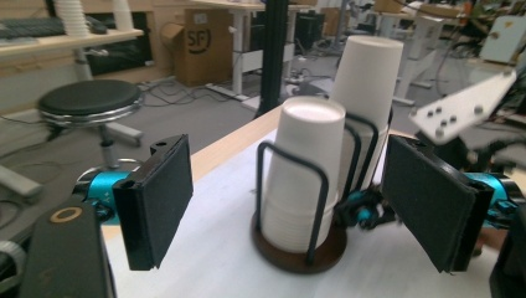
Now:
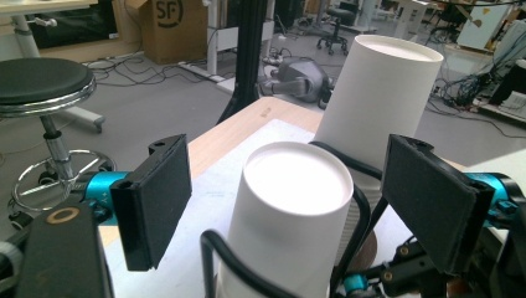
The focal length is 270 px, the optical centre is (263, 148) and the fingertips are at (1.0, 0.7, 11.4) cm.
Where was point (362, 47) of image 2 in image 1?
[353, 45]
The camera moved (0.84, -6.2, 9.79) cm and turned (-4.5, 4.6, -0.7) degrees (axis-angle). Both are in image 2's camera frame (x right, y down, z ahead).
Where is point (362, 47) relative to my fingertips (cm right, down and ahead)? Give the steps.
Same point in image 1: (353, 45)
Lens distortion: small
Corrected for the turn = (353, 45) rotated by (4.5, -4.6, 0.7) degrees = (333, 24)
Shift in x = 333 - 362 = -29 px
Pixels from centre = 333 - 263 = 70 px
Depth = (focal length × move right - pixels from centre × move ahead) / shift = (270 × 0.84 - 70 × 9.79) / (-29) = (226.8 - 685.3) / (-29) = -458.5 / (-29) = 15.8 cm
Right of the camera = (x - centre x) × depth / focal length = (362 - 263) × 15.8 / 270 = 5.8 cm
Down from the camera = (y - centre y) × depth / focal length = (47 - 148) × 15.8 / 270 = -5.9 cm
Offset = (right, down, depth) - fingertips = (5.8, -5.9, 15.8) - (1.0, 0.7, 11.4) = (4.8, -6.6, 4.4) cm
Between the fingers? no
